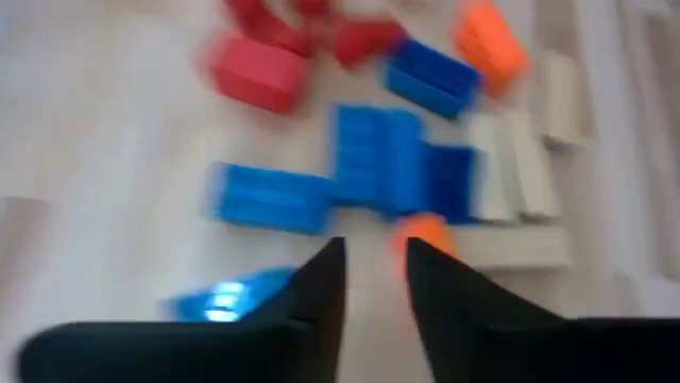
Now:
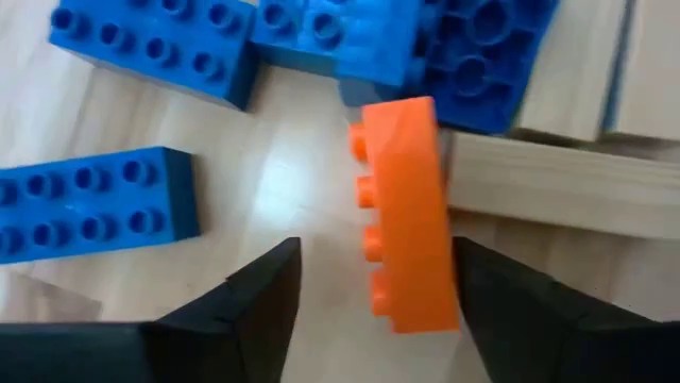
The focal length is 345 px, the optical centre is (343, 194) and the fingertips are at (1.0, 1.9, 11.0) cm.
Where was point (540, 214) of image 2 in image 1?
[501, 262]
